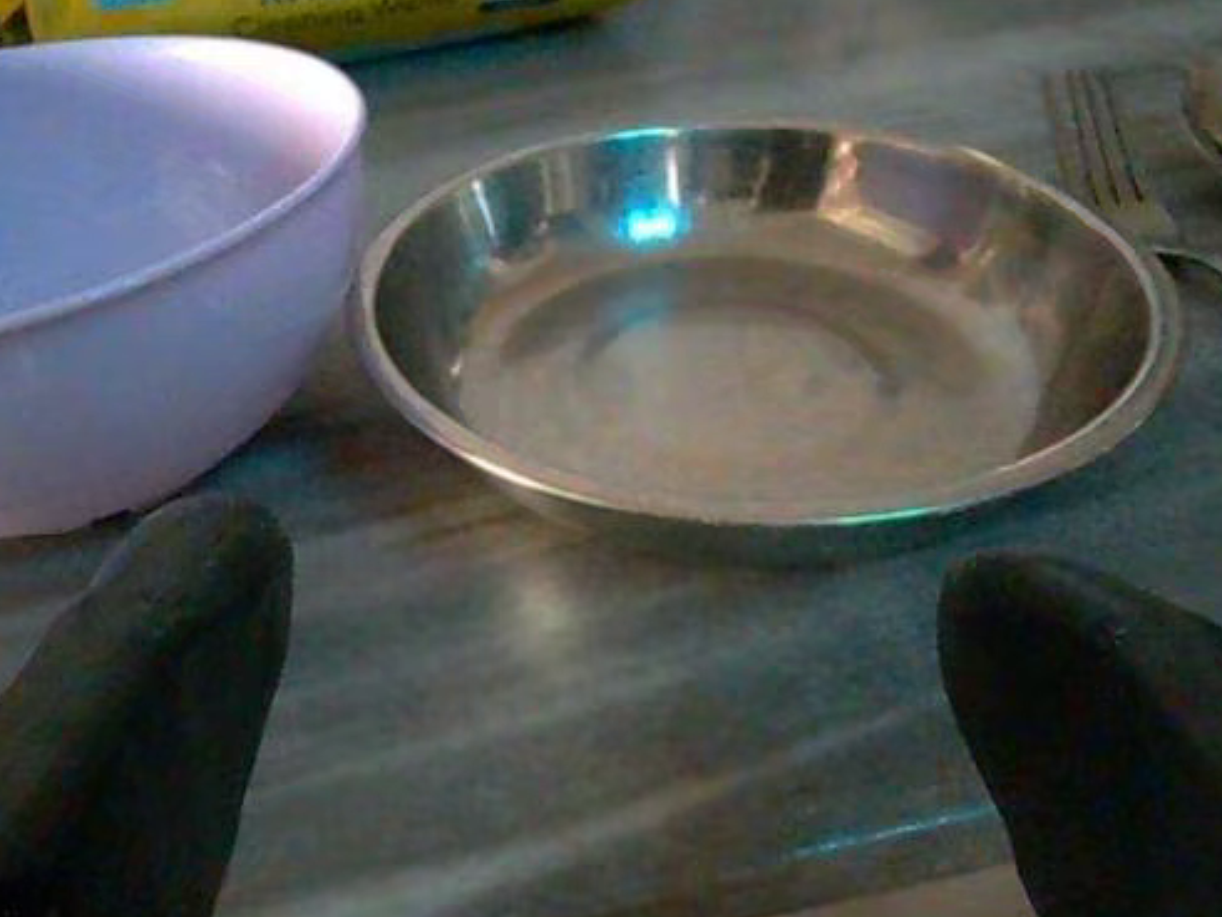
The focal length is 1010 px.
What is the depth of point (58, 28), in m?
0.334
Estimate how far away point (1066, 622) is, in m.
0.081
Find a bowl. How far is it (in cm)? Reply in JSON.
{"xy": [791, 339], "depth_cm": 22.1}
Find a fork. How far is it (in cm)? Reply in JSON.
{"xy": [1099, 172], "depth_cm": 27.1}
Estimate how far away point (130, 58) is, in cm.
22.4
